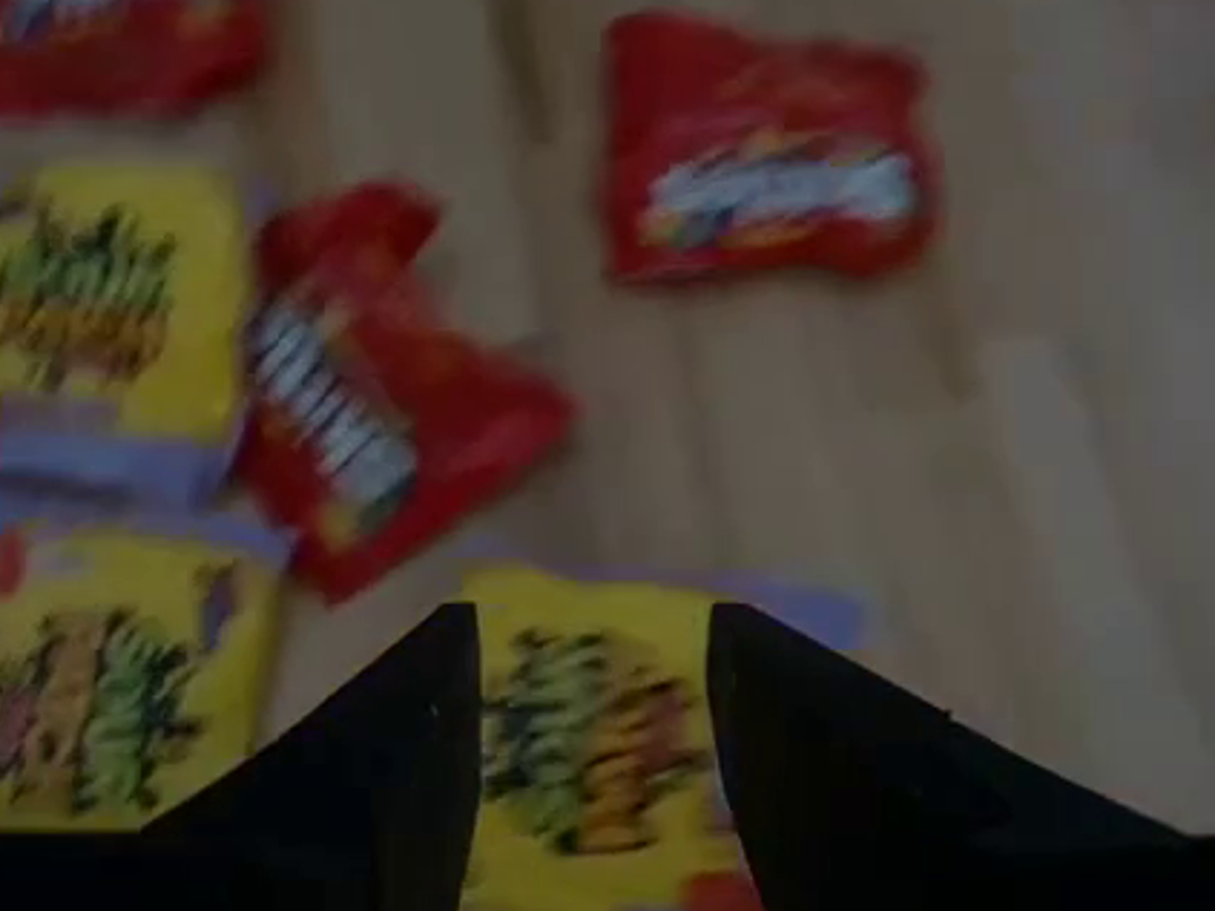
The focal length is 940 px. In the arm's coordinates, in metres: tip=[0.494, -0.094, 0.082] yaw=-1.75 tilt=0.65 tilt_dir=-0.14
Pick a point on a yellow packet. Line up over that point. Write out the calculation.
Yellow packet: pixel (590, 737)
Where the gripper would land: (585, 684)
Error right in the image ≈ 0.001 m
Error up in the image ≈ -0.009 m
Image right, in the arm's axes = (cos(yaw), sin(yaw)) = (cos(-1.75), sin(-1.75)) = (-0.178, -0.984)
Image up, in the arm's axes = (-sin(yaw), cos(yaw)) = (0.984, -0.178)
Move = error right × image right + error up × image up = 0.001 × (-0.178, -0.984) + (-0.009) × (0.984, -0.178) = (-0.009, 0.001) m
Target = tip + move = (0.494, -0.094) + (-0.009, 0.001) = (0.485, -0.093) m
Distance to move = √((-0.009)² + 0.001²) = 0.009 m
Lined up already (within 0.02 m)? 0.009 < 0.02, so yes
